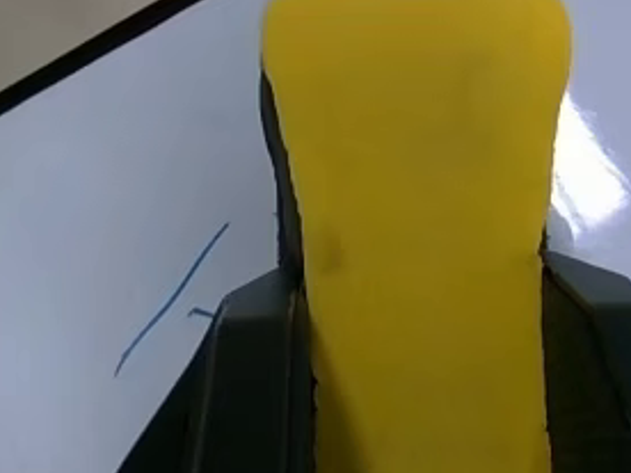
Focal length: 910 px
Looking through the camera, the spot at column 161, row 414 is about 8 cm away.
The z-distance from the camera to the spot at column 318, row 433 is 9 cm.
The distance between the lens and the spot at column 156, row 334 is 16 cm.
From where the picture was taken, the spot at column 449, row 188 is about 10 cm away.
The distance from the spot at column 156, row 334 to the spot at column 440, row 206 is 8 cm.
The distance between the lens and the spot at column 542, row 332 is 9 cm.
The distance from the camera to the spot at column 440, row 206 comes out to 10 cm.
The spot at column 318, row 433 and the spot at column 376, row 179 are 3 cm apart.
